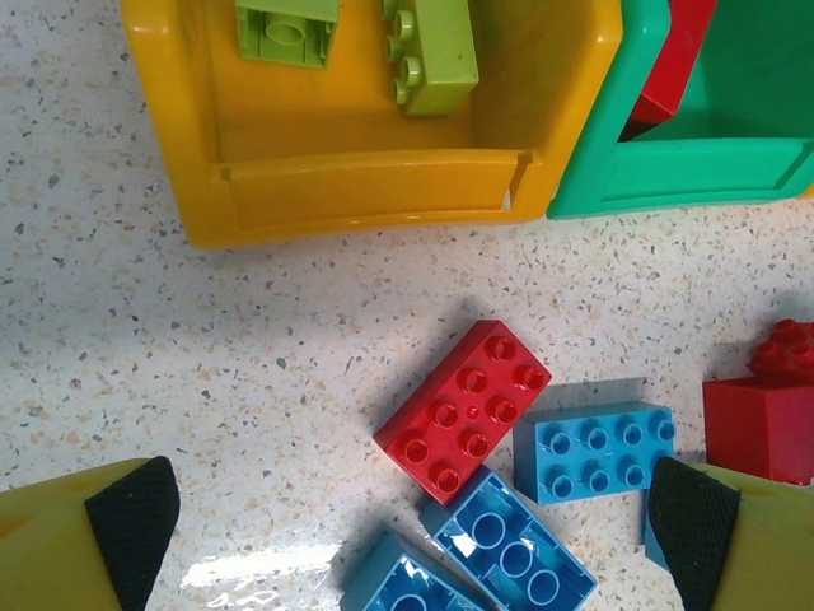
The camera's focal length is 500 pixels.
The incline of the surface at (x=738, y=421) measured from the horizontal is 88°.
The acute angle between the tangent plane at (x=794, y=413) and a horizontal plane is 1°.
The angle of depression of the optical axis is 75°.
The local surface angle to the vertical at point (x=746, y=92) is 1°.
